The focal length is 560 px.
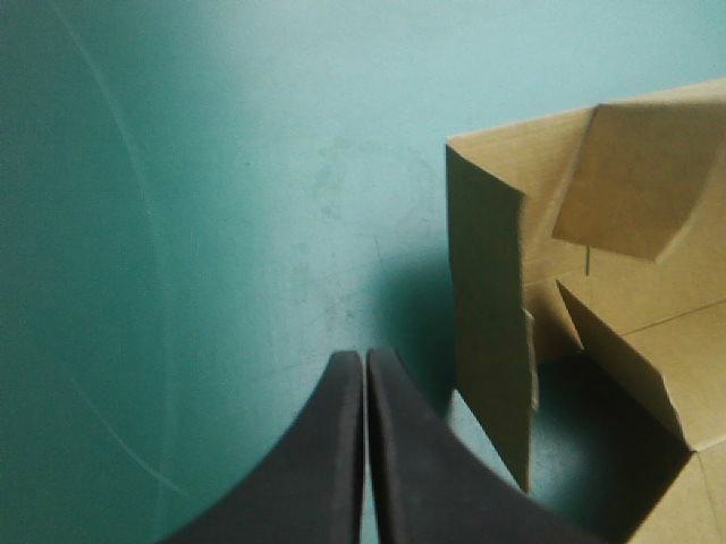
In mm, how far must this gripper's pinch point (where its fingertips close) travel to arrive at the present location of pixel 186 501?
277

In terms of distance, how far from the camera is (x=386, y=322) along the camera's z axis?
0.40 m

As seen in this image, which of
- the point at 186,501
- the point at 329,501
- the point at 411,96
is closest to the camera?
the point at 329,501

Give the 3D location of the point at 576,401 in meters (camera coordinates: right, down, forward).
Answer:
(0.154, 0.112, 0.399)

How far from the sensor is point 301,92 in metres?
0.46

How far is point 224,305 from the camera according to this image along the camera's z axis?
0.39 m

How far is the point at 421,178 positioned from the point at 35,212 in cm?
27.9

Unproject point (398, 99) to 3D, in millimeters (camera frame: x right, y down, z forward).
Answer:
(34, -122, 471)

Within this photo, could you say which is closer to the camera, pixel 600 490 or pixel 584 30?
pixel 600 490

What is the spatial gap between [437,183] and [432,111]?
0.07m

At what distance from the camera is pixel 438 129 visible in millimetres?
467

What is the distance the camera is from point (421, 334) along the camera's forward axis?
1.321ft

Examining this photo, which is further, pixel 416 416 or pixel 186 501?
pixel 186 501

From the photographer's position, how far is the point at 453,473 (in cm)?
7.2

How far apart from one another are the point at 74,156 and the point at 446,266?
282 millimetres

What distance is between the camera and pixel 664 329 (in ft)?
1.30

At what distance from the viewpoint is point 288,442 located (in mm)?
82

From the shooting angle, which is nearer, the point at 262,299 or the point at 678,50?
the point at 262,299

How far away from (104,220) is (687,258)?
41.3 cm

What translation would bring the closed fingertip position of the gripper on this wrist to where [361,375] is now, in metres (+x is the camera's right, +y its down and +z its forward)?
(-0.001, -0.007, -0.017)

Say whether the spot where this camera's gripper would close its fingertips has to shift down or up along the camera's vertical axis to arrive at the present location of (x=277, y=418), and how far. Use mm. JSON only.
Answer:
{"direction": "down", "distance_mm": 83}

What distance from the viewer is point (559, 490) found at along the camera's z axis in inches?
14.89

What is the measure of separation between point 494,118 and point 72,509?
413 mm

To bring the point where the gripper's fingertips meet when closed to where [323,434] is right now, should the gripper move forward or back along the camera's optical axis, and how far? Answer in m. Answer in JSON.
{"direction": "back", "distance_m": 0.036}

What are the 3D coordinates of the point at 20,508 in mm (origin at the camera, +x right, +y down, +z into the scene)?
(-195, 153, 327)

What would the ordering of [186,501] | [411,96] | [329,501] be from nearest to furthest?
[329,501]
[186,501]
[411,96]

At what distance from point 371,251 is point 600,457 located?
0.21 meters
